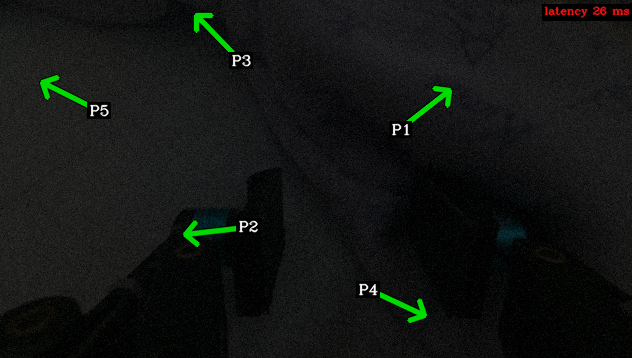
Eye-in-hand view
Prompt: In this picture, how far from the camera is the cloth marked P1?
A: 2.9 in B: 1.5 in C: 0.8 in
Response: A: 2.9 in

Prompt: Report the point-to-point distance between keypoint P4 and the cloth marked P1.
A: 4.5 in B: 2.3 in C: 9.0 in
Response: B: 2.3 in

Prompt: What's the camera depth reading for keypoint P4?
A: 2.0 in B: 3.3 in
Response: B: 3.3 in

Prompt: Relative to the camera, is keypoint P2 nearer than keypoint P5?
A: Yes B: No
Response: A: Yes

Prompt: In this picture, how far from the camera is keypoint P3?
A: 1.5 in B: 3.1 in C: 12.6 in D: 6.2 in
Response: D: 6.2 in

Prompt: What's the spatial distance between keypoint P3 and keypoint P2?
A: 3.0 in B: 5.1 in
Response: B: 5.1 in

